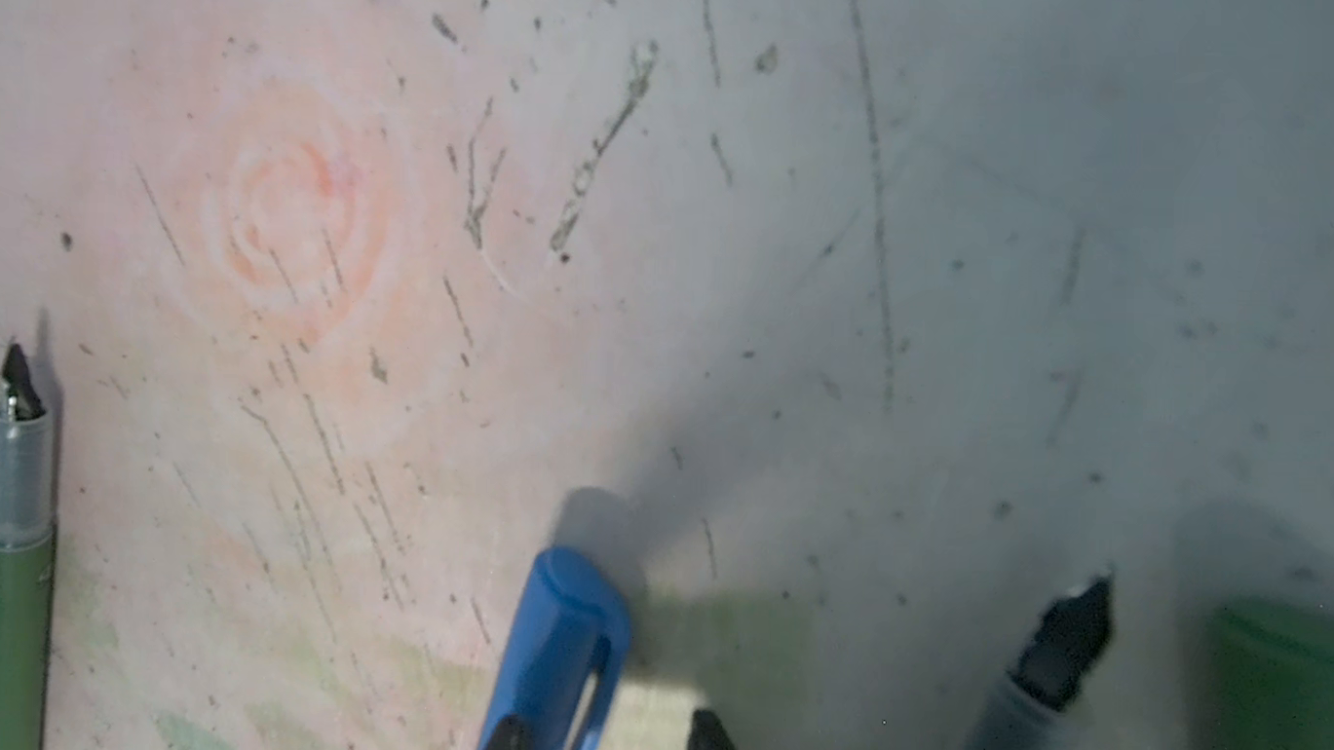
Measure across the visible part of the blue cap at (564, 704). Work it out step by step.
Actual span ≈ 1.8 cm
Edge pixels: (496, 682), (604, 718)
Apparent span = √((604 − 496)² + (718 − 682)²) = 114 px
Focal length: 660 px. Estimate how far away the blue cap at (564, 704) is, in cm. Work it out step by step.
Depth = focal length × actual span ÷ apparent span = 660 × 1.8 ÷ 114 = 10.4 cm
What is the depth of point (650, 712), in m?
0.102
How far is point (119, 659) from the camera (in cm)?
15.3
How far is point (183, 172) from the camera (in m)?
0.114
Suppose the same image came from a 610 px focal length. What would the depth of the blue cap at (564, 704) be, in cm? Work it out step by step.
Depth = focal length × actual span ÷ apparent span = 610 × 1.8 ÷ 114 = 9.6 cm
